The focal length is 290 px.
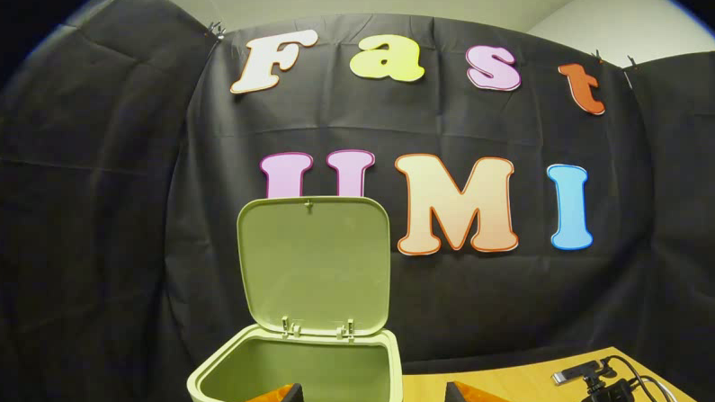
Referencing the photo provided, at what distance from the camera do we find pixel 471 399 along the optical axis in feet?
0.296

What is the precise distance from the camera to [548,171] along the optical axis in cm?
67.1

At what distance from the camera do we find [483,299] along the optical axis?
0.669 metres

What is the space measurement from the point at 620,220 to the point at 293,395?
99.6 cm

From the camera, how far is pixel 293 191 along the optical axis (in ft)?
2.390

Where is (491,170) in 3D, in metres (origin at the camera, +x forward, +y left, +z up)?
(0.696, -0.352, 0.105)

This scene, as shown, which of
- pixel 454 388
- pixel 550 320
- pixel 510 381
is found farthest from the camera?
pixel 550 320

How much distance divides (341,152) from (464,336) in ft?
2.209

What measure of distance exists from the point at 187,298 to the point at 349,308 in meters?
0.682

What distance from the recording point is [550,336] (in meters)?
0.645

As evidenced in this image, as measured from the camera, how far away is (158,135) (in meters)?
0.662

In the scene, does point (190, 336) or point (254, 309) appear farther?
point (190, 336)

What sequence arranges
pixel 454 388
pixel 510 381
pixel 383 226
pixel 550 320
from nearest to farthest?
pixel 454 388, pixel 383 226, pixel 510 381, pixel 550 320

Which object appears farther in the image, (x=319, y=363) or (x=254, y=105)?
(x=254, y=105)

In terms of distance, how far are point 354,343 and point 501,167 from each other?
0.630 m

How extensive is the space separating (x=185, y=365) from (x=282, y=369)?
68.8 centimetres

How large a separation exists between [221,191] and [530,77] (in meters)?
1.023

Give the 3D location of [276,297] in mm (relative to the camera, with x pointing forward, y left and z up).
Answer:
(328, 105, -134)

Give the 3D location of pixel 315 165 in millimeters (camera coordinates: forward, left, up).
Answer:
(734, 110, 106)

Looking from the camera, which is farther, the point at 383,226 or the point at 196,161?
the point at 196,161

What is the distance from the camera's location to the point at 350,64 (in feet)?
2.515

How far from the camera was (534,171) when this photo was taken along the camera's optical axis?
0.682 m

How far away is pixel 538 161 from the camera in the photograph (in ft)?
2.244
